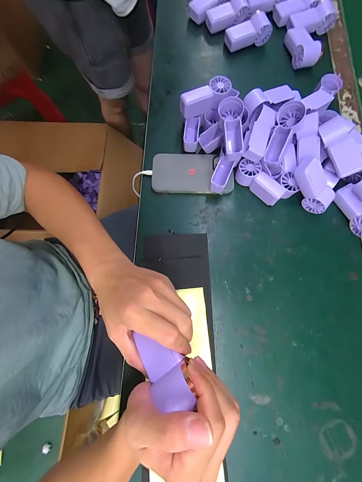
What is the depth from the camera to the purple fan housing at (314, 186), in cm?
34.2
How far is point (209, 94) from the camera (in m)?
0.351
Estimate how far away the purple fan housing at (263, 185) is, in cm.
36.4
